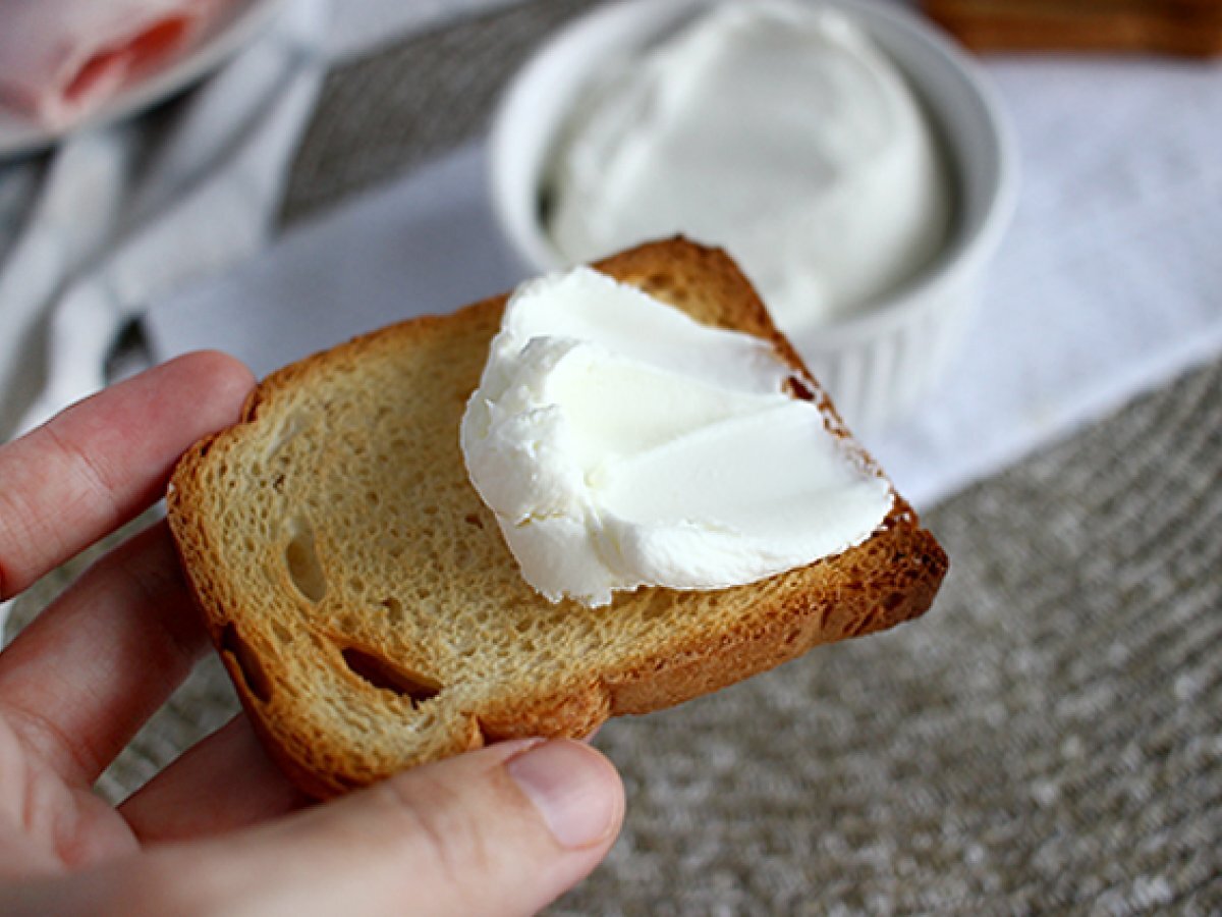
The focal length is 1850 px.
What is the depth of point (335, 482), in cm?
25.1
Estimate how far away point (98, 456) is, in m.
0.255
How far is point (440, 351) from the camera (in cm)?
26.7
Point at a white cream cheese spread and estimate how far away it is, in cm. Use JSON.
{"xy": [653, 447], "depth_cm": 23.5}
